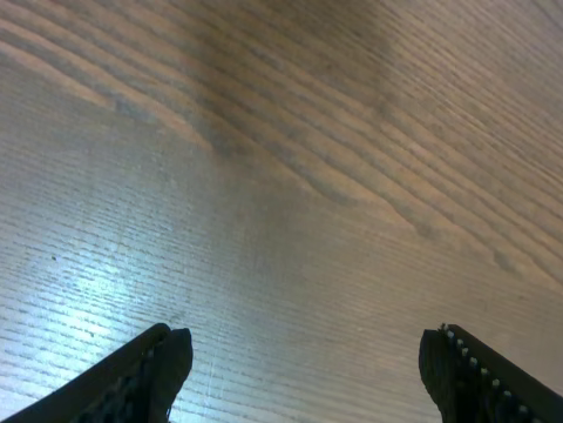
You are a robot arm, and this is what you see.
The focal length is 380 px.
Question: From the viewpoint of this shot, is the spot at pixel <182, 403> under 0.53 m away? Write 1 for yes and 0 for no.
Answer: 1

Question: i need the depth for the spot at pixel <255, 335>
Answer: ~0.266 m

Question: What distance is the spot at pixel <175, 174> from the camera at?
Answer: ~0.238 m

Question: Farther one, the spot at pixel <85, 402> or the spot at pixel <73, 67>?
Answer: the spot at pixel <73, 67>

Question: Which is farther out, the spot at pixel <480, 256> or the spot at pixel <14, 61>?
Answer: the spot at pixel <480, 256>

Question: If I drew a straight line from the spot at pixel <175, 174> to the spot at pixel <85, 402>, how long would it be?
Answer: ~0.188 m

